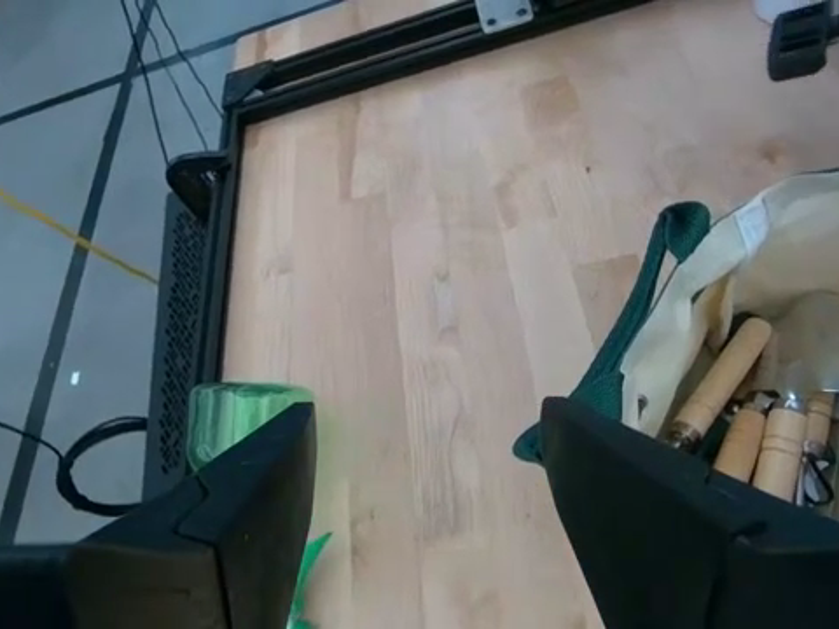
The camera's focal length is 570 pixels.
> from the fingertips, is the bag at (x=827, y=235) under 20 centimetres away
No
